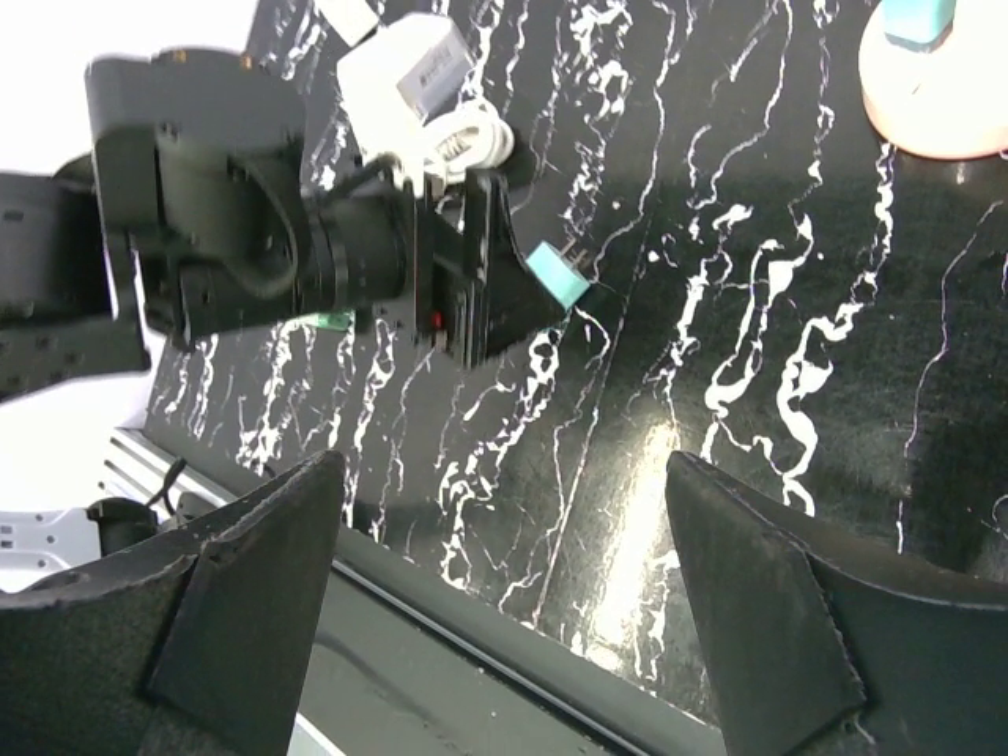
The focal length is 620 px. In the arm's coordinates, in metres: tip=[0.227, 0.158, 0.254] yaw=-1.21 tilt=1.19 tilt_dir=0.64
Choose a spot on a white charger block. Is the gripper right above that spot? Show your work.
White charger block: at (418, 71)
Spot straight below the gripper: (754, 501)
Error right in the picture: about -0.077 m
Error up in the picture: about 0.180 m
Picture right, in the arm's axes = (cos(yaw), sin(yaw)) = (cos(-1.21), sin(-1.21)) = (0.353, -0.936)
Picture up, in the arm's axes = (-sin(yaw), cos(yaw)) = (0.936, 0.353)
Move = error right * picture right + error up * picture up = -0.077 * (0.353, -0.936) + 0.180 * (0.936, 0.353) = (0.141, 0.136) m
New position = tip + move = (0.227, 0.158) + (0.141, 0.136) = (0.368, 0.294) m
Distance to move = sqrt(0.141^2 + 0.136^2) = 0.196 m
Lined up (within 0.02 m)? 0.196 >= 0.02, so no
